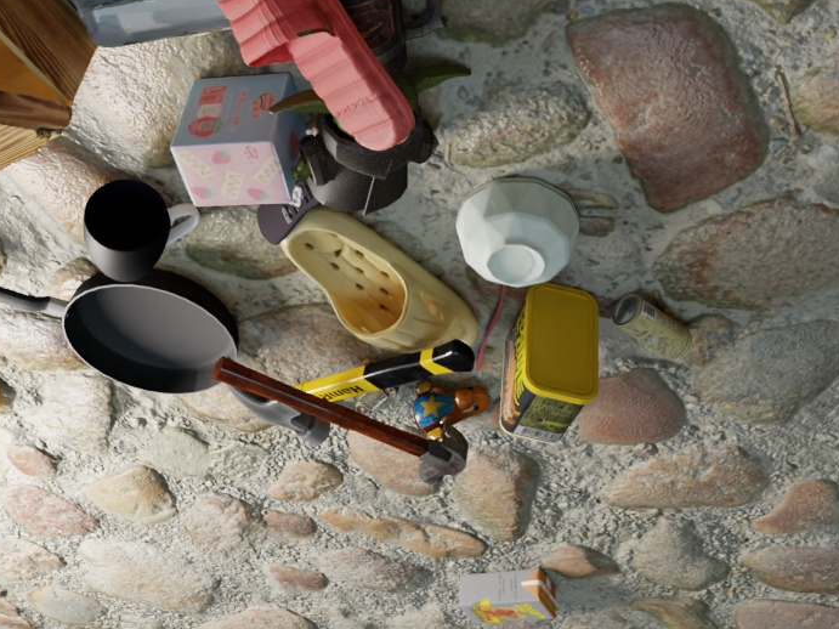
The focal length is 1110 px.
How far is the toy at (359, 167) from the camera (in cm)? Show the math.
Edge pixels: (274, 110), (464, 65)
True size parallel to the image plane: about 17.0 cm
Size in pixels = sqrt((464 - 274)^2 + (110 - 65)^2) = 195 px
Distance = focal length * true size / size in pixels = 1110 * 17.0 / 195 = 96.8 cm
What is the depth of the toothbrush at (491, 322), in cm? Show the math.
Edge pixels: (505, 286), (475, 369)
True size parallel to the image plane: about 9.4 cm
Size in pixels = sqrt((505 - 475)^2 + (369 - 286)^2) = 88 px
Distance = focal length * true size / size in pixels = 1110 * 9.4 / 88 = 118.6 cm
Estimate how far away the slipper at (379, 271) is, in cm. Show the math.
Edge pixels: (305, 217), (473, 344)
True size parallel to the image plane: about 21.7 cm
Size in pixels = sqrt((473 - 305)^2 + (344 - 217)^2) = 211 px
Distance = focal length * true size / size in pixels = 1110 * 21.7 / 211 = 114.2 cm
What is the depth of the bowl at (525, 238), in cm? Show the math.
Edge pixels: (455, 228), (579, 228)
True size parallel to the image plane: about 11.7 cm
Size in pixels = 579 - 455 = 124 px
Distance = focal length * true size / size in pixels = 1110 * 11.7 / 124 = 104.7 cm
